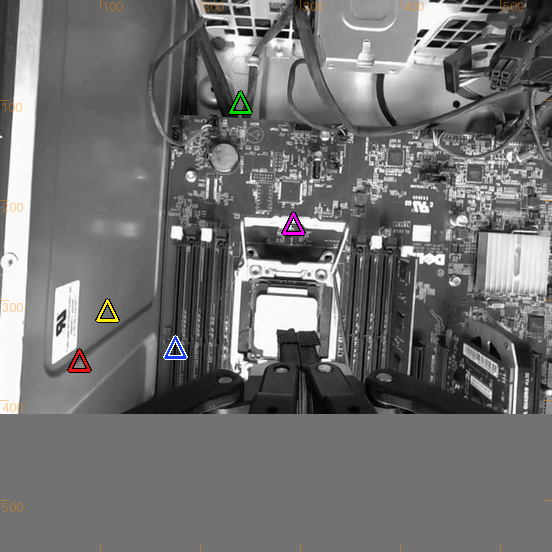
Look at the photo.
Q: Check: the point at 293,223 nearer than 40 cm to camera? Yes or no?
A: Yes
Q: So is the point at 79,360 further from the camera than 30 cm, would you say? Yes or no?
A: No
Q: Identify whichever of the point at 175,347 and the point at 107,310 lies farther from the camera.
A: Given the point at 175,347 and the point at 107,310, the farther one from the lens is the point at 175,347.
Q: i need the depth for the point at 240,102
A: In camera coordinates, the point at 240,102 has a depth of 26.4 cm.
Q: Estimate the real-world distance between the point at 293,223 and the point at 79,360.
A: The vector from the point at 293,223 to the point at 79,360 has a length of 15.0 cm.
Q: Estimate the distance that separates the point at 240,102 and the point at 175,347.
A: The distance from the point at 240,102 to the point at 175,347 is 18.9 cm.
